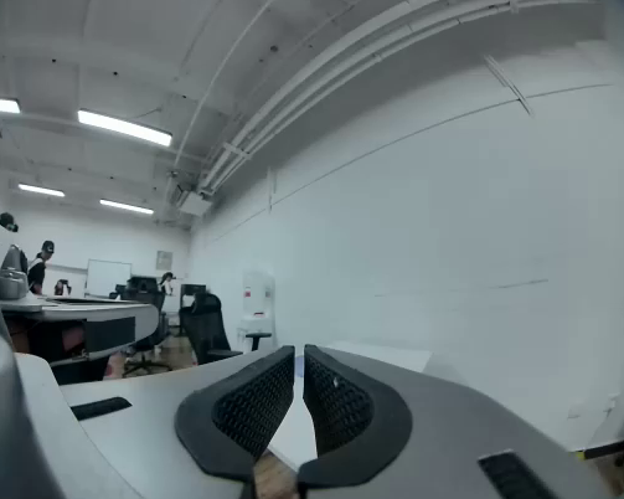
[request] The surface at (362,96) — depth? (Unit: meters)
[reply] I'd estimate 1.510 m.
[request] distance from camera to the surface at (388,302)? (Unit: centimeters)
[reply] Looks like 111.0 cm.
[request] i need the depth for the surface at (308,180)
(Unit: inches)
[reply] The depth is 71.6 in.
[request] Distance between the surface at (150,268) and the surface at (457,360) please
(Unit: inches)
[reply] It's about 233.1 in.
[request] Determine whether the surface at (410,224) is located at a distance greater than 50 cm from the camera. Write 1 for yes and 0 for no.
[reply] 1
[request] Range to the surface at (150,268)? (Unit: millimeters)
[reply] The camera is 3943 mm from the surface at (150,268).
